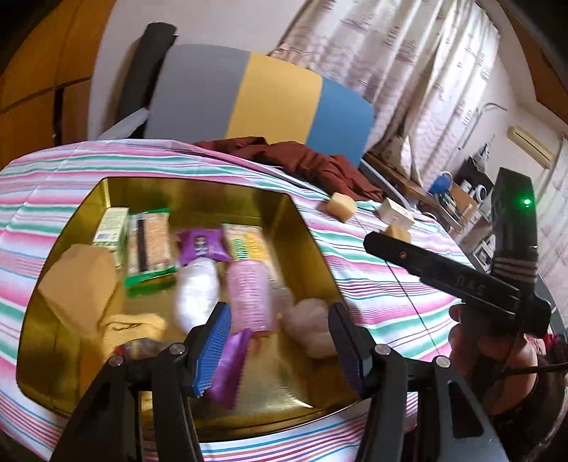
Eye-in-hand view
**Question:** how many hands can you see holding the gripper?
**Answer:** just one

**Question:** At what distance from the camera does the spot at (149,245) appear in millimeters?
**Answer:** Looks like 206 millimetres.

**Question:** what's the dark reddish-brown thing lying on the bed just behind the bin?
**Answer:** it's a crumpled piece of cloth.

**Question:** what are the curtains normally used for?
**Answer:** they're used to cover a window and block out light.

